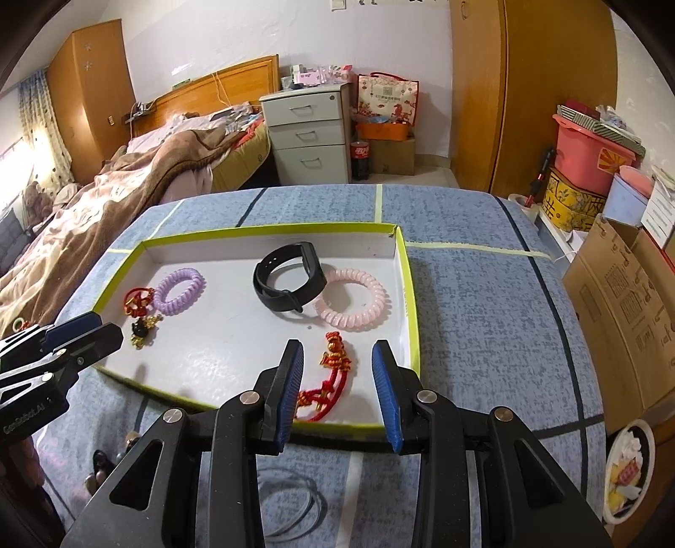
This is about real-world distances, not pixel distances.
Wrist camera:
How far is pixel x=323, y=212 from pixel x=376, y=279? A rough figure will do.
=> The distance is about 11 centimeters.
How far is pixel x=354, y=80 from pixel x=142, y=302? A rough figure will do.
=> The distance is about 152 centimeters.
How far is pixel x=427, y=127 from pixel x=215, y=248? A rough figure will do.
=> The distance is about 161 centimeters.
Is pixel x=215, y=248 set back farther from the camera than pixel x=303, y=159? (yes/no)
=> no
Is it the case that pixel x=376, y=279 is closer to the camera than pixel x=323, y=212? (yes/no)
=> yes
Does the camera see pixel x=354, y=80 at a greater distance than pixel x=427, y=127? (yes/no)
=> no
